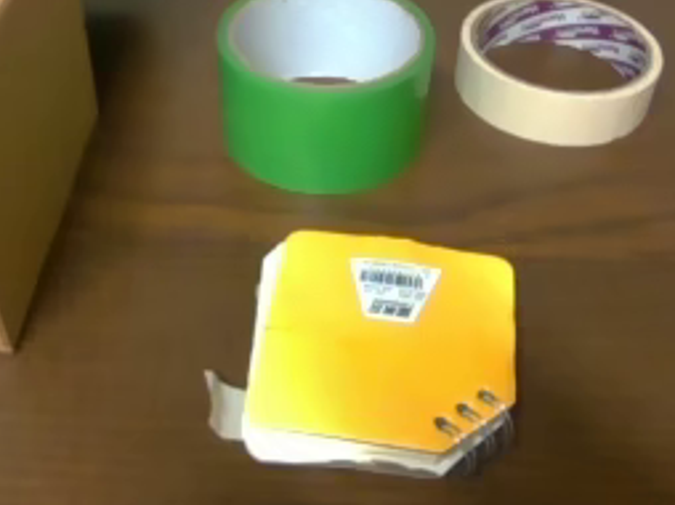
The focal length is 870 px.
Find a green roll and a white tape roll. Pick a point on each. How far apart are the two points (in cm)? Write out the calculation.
Green roll: at (325, 38), depth ~ 39.8 cm
White tape roll: at (567, 118), depth ~ 37.0 cm
Offset in the image plane ~ 10.9 cm
Depth offset = 39.8 - 37.0 = 2.8 cm
Straight-line distance = sqrt(offset in the image plane**2 + depth offset**2) = sqrt(10.9**2 + 2.8**2) = 11.3 cm
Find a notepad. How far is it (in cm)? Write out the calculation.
Location: (384, 336)
Opposite edges: (254, 343), (513, 365)
Apparent span = sqrt((513 - 254)**2 + (365 - 343)**2) = 260 px
Real span ~ 8.1 cm
Distance = focal length * real span / apparent span = 870 * 8.1 / 260 = 27.1 cm
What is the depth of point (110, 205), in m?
0.35
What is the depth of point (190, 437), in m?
0.27
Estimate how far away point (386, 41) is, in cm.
38.3
